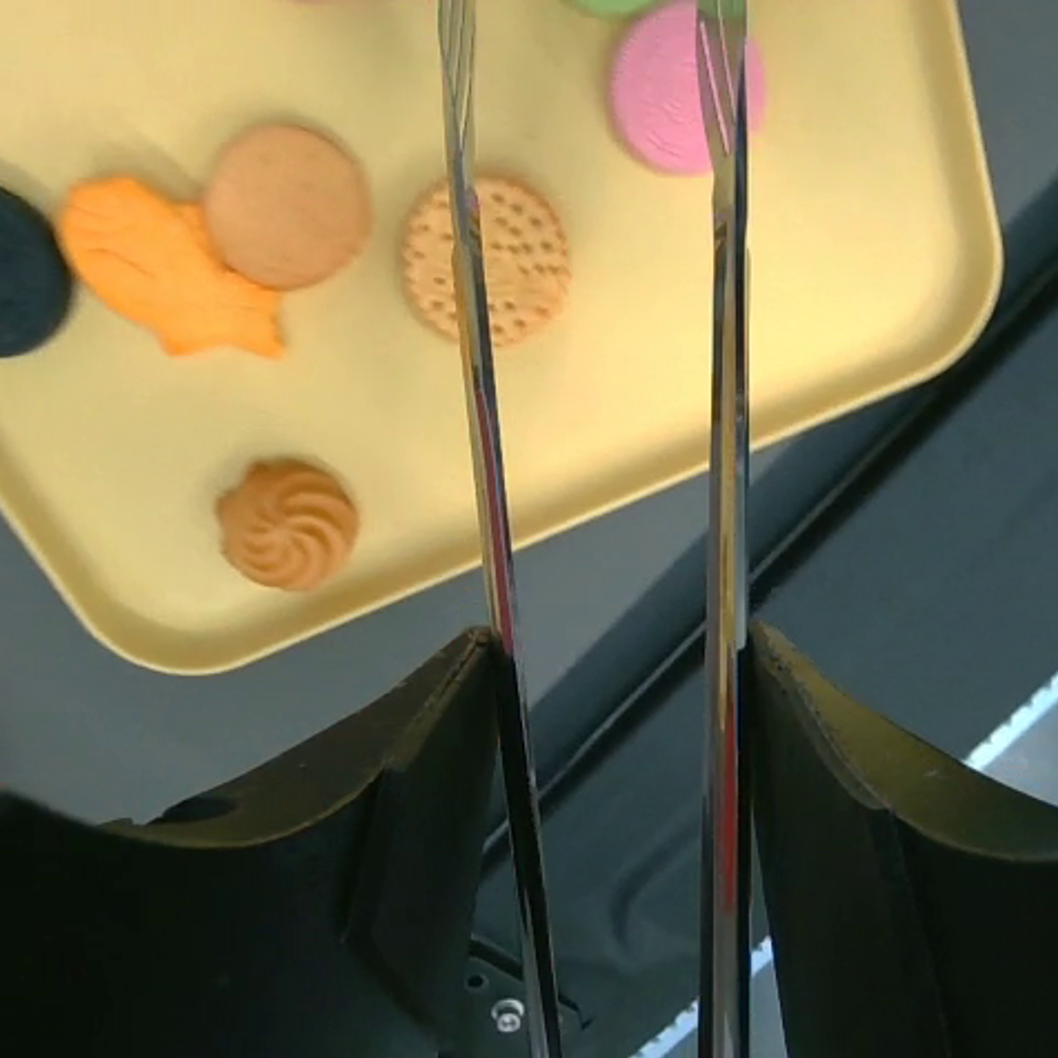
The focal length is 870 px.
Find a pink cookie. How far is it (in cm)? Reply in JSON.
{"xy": [654, 67], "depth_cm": 24.0}
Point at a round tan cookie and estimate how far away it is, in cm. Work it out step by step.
Location: (283, 201)
Edge pixels: (251, 279), (323, 136)
Span in pixels = √((323 - 251)² + (279 - 136)²) = 160 px
True span ≈ 4.3 cm
Distance from the camera = focal length · true span / span in pixels = 870 · 4.3 / 160 = 23.4 cm
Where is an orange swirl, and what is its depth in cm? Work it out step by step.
Location: (287, 521)
Edge pixels: (242, 480), (335, 573)
Span in pixels = √((335 - 242)² + (573 - 480)²) = 132 px
True span ≈ 4.0 cm
Distance from the camera = focal length · true span / span in pixels = 870 · 4.0 / 132 = 26.4 cm
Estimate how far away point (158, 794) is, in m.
0.31
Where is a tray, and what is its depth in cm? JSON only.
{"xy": [105, 443], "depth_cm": 26.0}
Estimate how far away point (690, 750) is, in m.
0.33
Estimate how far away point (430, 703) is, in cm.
10.7
